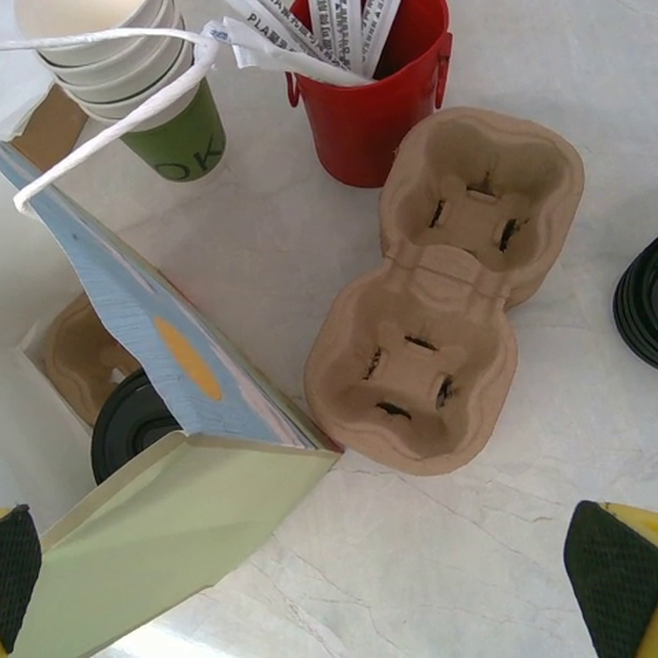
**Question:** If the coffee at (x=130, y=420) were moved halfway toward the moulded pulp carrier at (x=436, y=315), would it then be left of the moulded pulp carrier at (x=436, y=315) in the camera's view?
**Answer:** Yes.

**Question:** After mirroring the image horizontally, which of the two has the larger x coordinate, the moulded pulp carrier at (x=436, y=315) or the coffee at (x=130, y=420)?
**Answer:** The coffee.

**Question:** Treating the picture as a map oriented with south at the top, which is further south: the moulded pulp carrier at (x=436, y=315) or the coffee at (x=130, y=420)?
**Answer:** The moulded pulp carrier.

